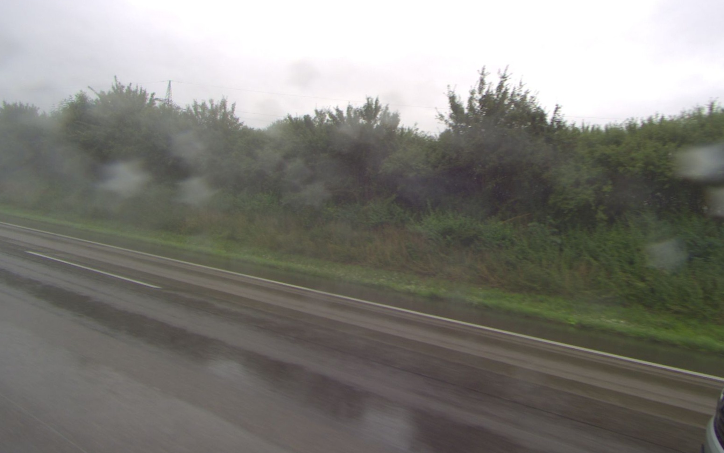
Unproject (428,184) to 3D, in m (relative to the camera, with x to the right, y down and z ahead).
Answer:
(3.33, -2.01, 22.92)

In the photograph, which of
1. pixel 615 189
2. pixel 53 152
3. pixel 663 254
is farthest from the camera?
pixel 53 152

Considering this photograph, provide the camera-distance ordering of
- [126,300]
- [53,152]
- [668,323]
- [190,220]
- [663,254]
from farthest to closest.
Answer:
[53,152], [190,220], [663,254], [668,323], [126,300]

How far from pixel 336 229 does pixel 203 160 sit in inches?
495

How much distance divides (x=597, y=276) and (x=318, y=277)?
977 centimetres

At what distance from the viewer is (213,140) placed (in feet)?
103

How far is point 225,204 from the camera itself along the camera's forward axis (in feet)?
91.5

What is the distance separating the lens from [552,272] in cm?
1527

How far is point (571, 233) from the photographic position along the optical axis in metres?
17.2

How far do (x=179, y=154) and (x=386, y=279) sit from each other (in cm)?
2355

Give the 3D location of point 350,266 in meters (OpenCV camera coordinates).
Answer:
(-0.46, 1.65, 19.71)

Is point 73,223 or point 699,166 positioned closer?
point 699,166

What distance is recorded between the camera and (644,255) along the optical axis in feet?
49.0

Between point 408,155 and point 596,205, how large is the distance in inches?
343

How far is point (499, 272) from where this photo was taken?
54.7 feet

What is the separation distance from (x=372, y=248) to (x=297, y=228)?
15.6ft

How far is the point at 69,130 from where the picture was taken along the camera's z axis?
40.1 metres

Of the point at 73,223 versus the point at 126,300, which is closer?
the point at 126,300

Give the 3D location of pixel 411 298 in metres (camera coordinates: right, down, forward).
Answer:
(1.63, 2.31, 15.07)

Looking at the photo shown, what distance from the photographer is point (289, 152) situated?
27.5 m

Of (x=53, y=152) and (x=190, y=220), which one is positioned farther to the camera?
(x=53, y=152)

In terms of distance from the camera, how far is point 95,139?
3817 cm

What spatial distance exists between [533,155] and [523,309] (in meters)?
8.85
